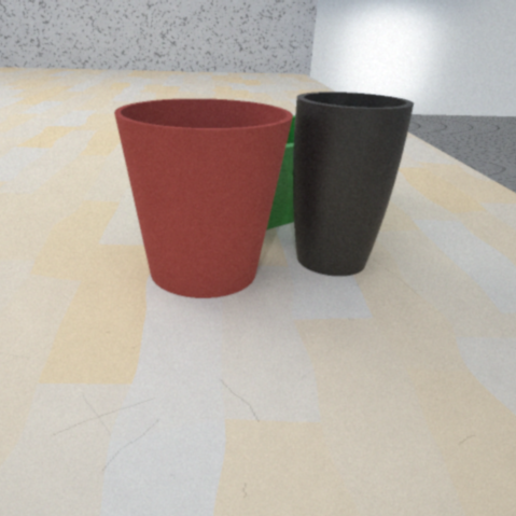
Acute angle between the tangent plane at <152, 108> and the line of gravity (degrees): 9°
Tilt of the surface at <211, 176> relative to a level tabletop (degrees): 82°
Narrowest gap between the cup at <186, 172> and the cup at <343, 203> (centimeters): 0.7 centimetres
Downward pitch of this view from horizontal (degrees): 27°
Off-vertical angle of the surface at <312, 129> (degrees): 1°
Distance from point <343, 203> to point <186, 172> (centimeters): 8.8 centimetres
